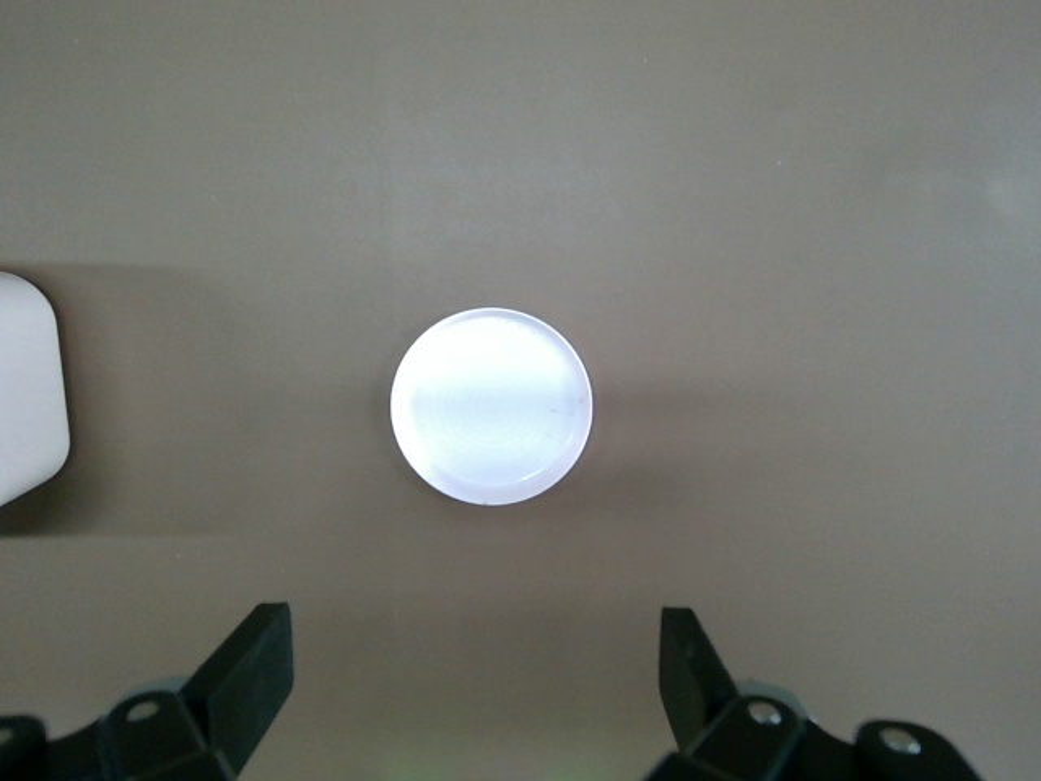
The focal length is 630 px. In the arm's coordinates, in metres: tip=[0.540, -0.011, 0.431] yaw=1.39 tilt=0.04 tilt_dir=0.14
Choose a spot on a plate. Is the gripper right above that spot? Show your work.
Plate: pixel (490, 394)
Where the gripper would land: (503, 386)
Error right in the image ≈ -0.012 m
Error up in the image ≈ -0.007 m
Image right, in the arm's axes = (cos(yaw), sin(yaw)) = (cos(1.39), sin(1.39)) = (0.180, 0.984)
Image up, in the arm's axes = (-sin(yaw), cos(yaw)) = (-0.984, 0.180)
Move = error right · image right + error up · image up = -0.012 · (0.180, 0.984) + (-0.007) · (-0.984, 0.180) = (0.005, -0.013) m
New position = tip + move = (0.540, -0.011) + (0.005, -0.013) = (0.545, -0.024) m
Distance to move = √(0.005² + (-0.013)²) = 0.014 m
Lined up (within 0.02 m)? 0.014 < 0.02, so yes
